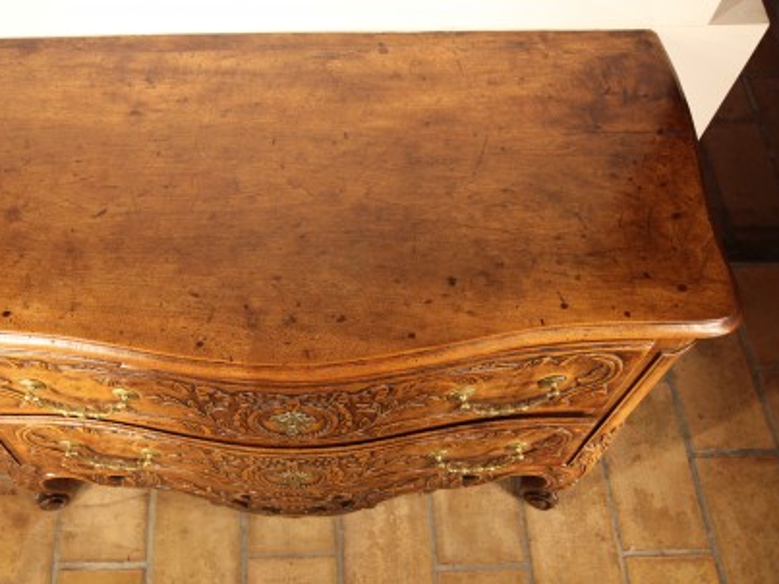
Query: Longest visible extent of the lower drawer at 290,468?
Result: 3.2 ft
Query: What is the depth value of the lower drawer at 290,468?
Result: 7.1 ft
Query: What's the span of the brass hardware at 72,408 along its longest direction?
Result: 0.6 ft
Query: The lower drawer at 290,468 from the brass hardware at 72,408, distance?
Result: 1.3 ft
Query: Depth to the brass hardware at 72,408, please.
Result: 6.6 ft
